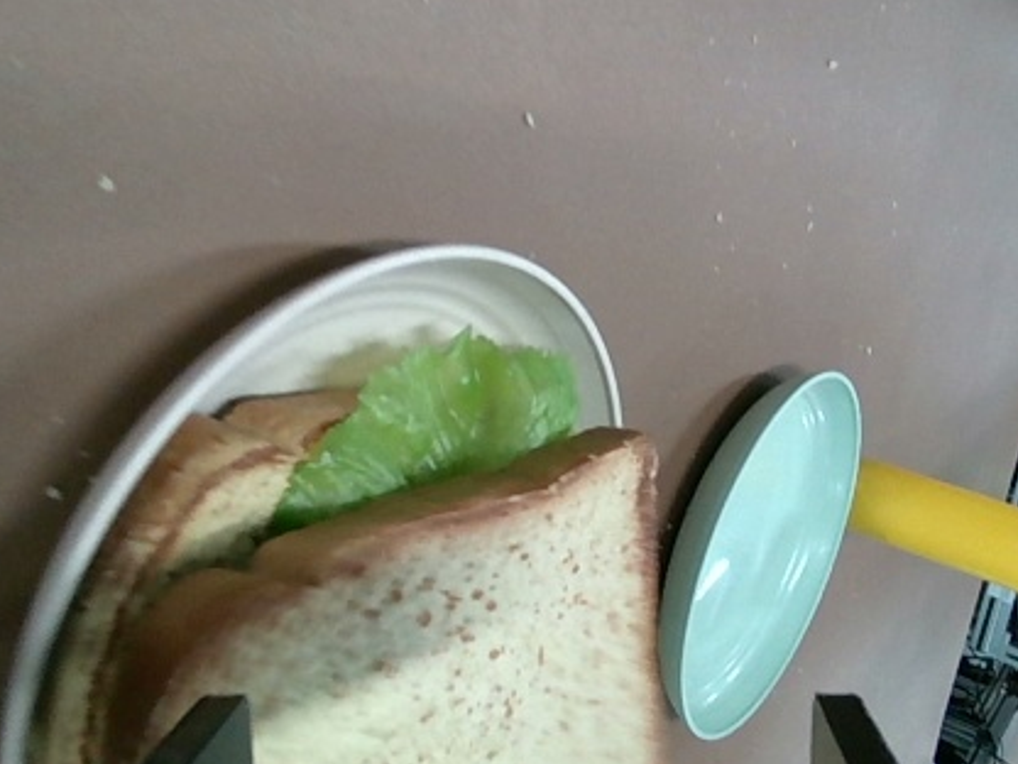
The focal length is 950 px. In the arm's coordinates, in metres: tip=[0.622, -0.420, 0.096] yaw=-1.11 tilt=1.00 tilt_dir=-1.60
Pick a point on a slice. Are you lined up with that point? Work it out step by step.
Slice: pixel (436, 650)
Where the gripper would land, going straight down: (343, 599)
Error right in the image: about 0.016 m
Error up in the image: about -0.024 m
Image right, in the arm's axes = (cos(yaw), sin(yaw)) = (cos(-1.11), sin(-1.11)) = (0.445, -0.896)
Image up, in the arm's axes = (-sin(yaw), cos(yaw)) = (0.896, 0.445)
Move = error right * image right + error up * image up = 0.016 * (0.445, -0.896) + (-0.024) * (0.896, 0.445) = (-0.014, -0.025) m
Goal = tip + move = (0.622, -0.420) + (-0.014, -0.025) = (0.608, -0.445) m
Length of the move = sqrt((-0.014)^2 + (-0.025)^2) = 0.029 m
Lined up (within 0.02 m)? 0.029 >= 0.02, so no
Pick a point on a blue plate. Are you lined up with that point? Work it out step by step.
Blue plate: pixel (764, 522)
Where the gripper would land, going straight down: (343, 599)
Error right in the image: about 0.306 m
Error up in the image: about -0.204 m, after correcting for the viewing angle (in raw pixels, the point is above the landing spot)
Image right, in the arm's axes = (cos(yaw), sin(yaw)) = (cos(-1.11), sin(-1.11)) = (0.445, -0.896)
Image up, in the arm's axes = (-sin(yaw), cos(yaw)) = (0.896, 0.445)
Move = error right * image right + error up * image up = 0.306 * (0.445, -0.896) + (-0.204) * (0.896, 0.445) = (-0.047, -0.365) m
Goal = tip + move = (0.622, -0.420) + (-0.047, -0.365) = (0.575, -0.785) m
Length of the move = sqrt((-0.047)^2 + (-0.365)^2) = 0.368 m
Lined up (within 0.02 m)? 0.368 >= 0.02, so no
